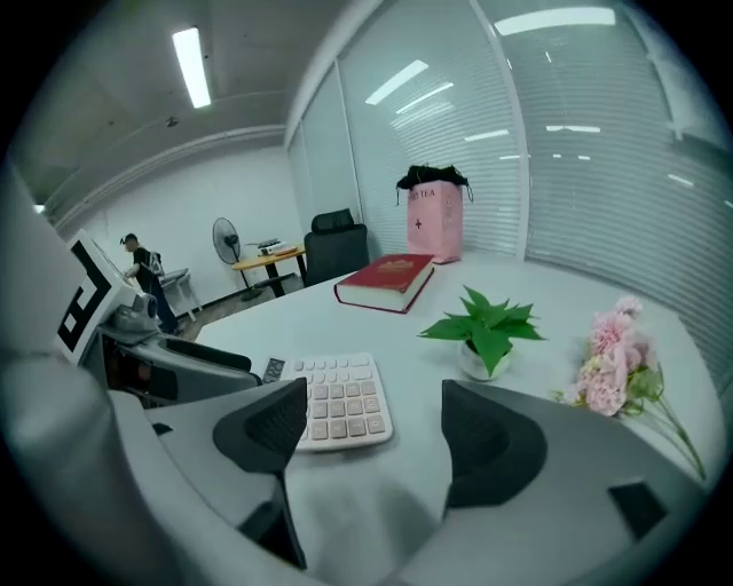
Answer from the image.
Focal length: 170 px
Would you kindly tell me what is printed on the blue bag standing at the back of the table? The bag at the back of the table is actually pink rather than blue, and the word "TEA" can be seen on it.
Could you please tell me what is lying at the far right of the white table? Pink artificial-looking flowers
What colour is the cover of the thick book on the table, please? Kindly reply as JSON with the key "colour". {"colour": "red"}
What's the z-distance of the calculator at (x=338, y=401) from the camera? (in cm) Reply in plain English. The camera sees the calculator at (x=338, y=401) at a depth of 16.4 cm.
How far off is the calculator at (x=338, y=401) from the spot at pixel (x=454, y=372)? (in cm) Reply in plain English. The distance separating the spot at pixel (x=454, y=372) and the calculator at (x=338, y=401) is roughly 14.5 cm.
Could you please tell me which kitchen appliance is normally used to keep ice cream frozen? A freezer
